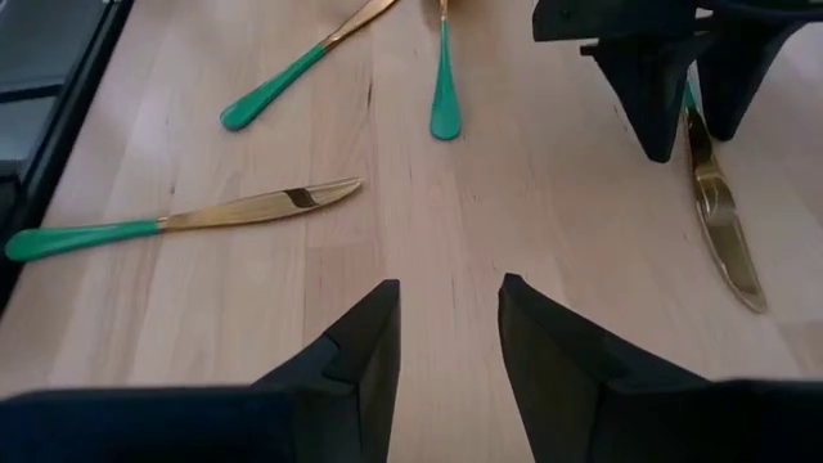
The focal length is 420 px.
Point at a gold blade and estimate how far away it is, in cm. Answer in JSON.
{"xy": [264, 207], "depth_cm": 26.4}
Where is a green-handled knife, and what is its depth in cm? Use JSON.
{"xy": [39, 243], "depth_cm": 26.3}
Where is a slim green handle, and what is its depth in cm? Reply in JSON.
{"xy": [238, 115], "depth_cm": 30.4}
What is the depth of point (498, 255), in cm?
23.4
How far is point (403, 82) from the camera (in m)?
0.31
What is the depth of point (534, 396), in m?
0.08
